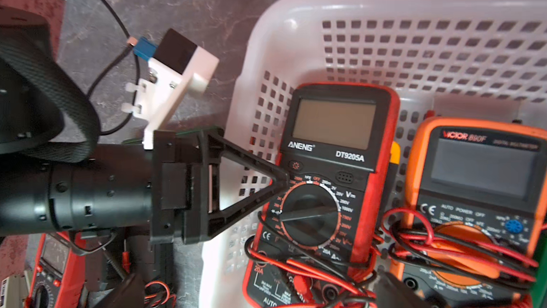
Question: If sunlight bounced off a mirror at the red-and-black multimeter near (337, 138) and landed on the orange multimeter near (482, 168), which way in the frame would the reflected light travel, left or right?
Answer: right

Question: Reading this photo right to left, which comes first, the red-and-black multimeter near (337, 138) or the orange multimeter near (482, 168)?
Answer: the orange multimeter

